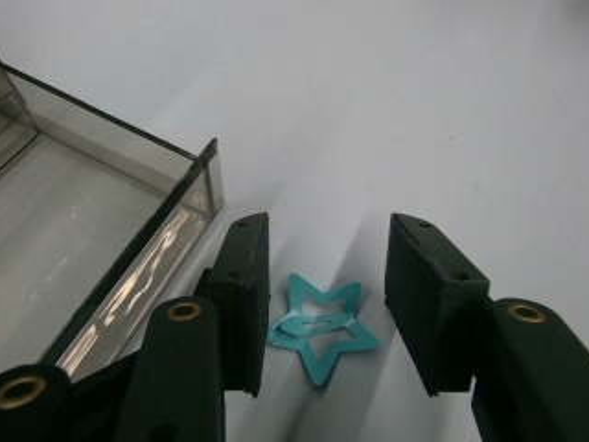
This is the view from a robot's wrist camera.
**So is the spot at pixel 148,83 further from the camera than 10 cm, would you say?**
yes

**Would you say the spot at pixel 503,61 lies more than 38 cm from where the camera is?**
no

**Need depth of the spot at pixel 323,214 from the camera. (in centimetres) A rough figure will do.**
approximately 12 cm

**Depth estimate for the spot at pixel 527,69, please. (in centimetres) A rough figure will do.**
approximately 16 cm

**How far is the spot at pixel 207,17 from me, looking through this camera? (in centimetres) A rough figure will do.**
approximately 17 cm

